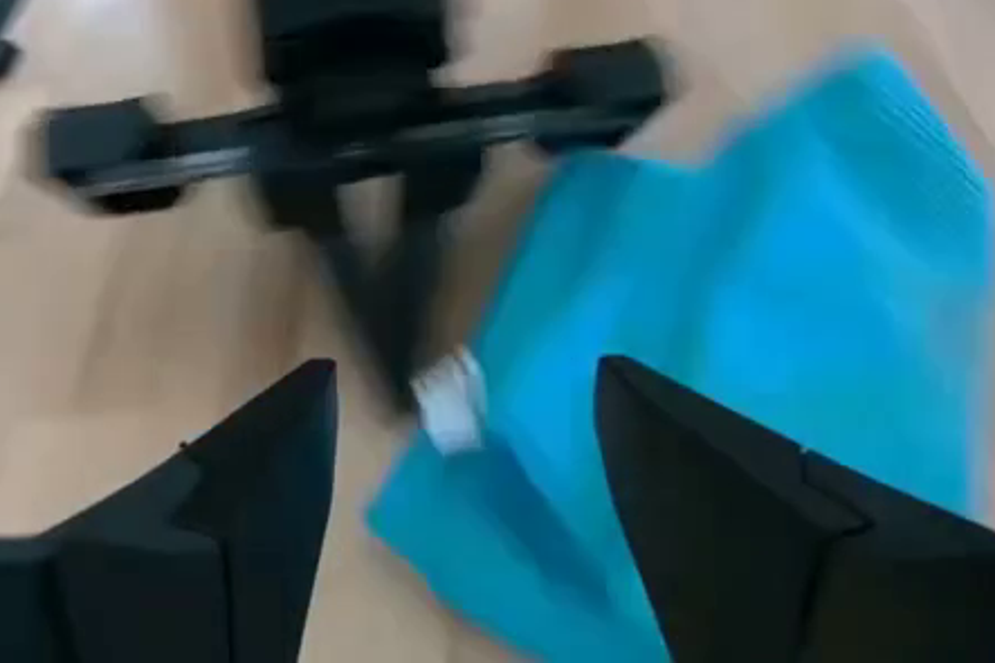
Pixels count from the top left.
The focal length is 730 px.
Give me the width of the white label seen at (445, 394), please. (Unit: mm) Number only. 20
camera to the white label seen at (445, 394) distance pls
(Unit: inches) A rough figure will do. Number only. 8
